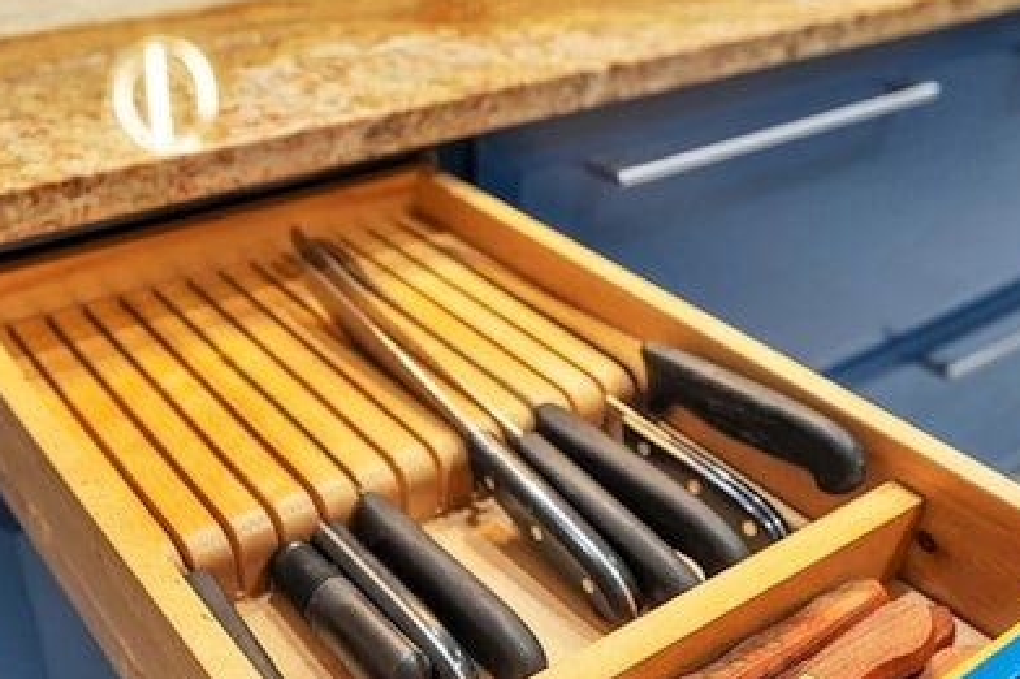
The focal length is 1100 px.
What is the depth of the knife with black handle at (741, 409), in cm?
54.1
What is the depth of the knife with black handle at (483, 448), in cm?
51.9
